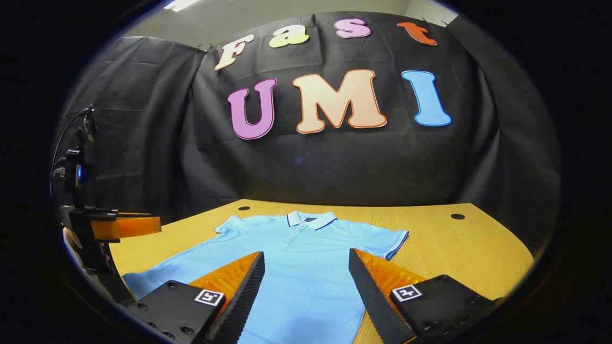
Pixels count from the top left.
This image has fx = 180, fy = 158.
Of pixel (261, 302) and pixel (329, 95), nearest the camera position is pixel (261, 302).
Of pixel (341, 255) and pixel (405, 210), nearest the camera position is pixel (341, 255).
Of pixel (421, 171) and pixel (272, 198), nearest the camera position is pixel (421, 171).
From pixel (341, 255) to pixel (261, 302) it is 203 millimetres.
